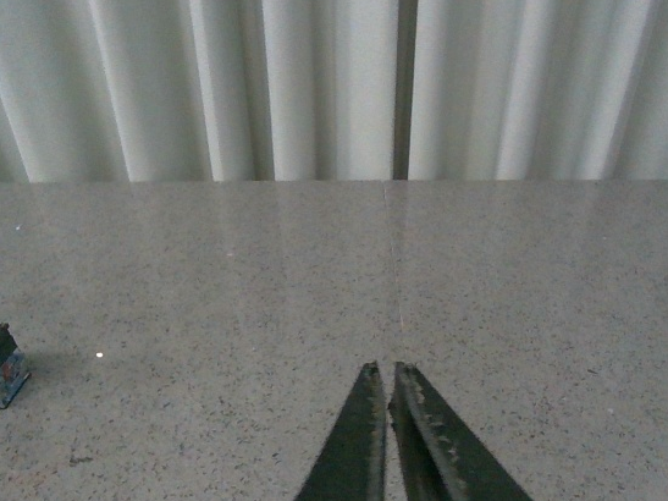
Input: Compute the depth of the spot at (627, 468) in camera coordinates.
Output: approximately 25.6 cm
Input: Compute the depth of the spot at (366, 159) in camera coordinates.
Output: approximately 64.4 cm
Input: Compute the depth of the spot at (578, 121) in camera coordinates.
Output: approximately 63.8 cm
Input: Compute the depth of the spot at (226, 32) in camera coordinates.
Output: approximately 58.7 cm
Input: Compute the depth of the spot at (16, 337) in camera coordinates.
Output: approximately 35.5 cm
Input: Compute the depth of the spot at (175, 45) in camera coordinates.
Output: approximately 61.4 cm
